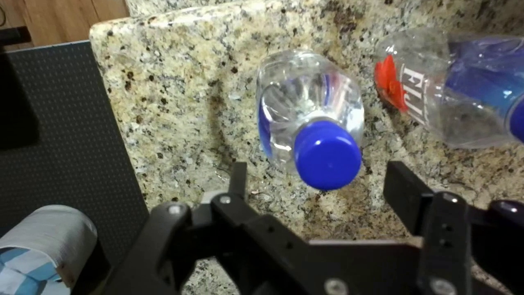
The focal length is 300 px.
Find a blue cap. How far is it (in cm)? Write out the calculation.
Location: (328, 158)
Edge pixels: (308, 124), (343, 186)
Span in pixels = √((343 − 308)² + (186 − 124)²) = 71 px
Real span ≈ 3.3 cm
Depth = focal length × real span / span in pixels = 300 × 3.3 / 71 = 13.9 cm
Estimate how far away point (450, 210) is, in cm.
11.0
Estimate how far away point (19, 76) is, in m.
1.246
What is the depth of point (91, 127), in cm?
133.5
